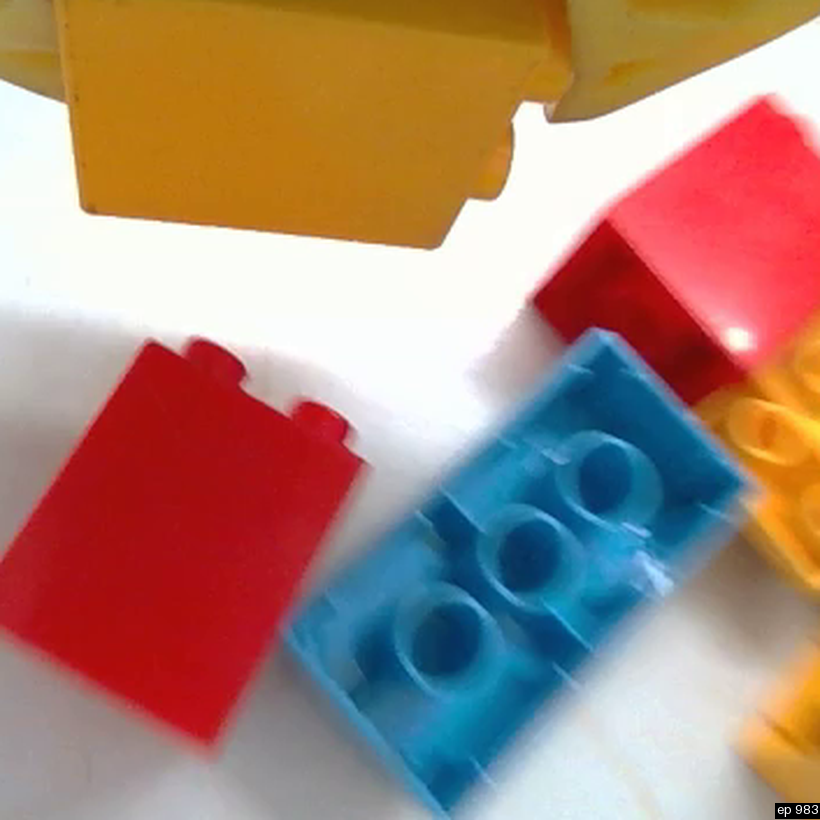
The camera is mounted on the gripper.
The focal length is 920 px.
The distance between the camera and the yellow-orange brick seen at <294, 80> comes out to 7.7 centimetres.
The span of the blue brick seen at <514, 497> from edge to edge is 2.9 centimetres.
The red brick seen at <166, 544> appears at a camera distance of 10.5 centimetres.
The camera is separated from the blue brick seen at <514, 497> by 12.6 centimetres.
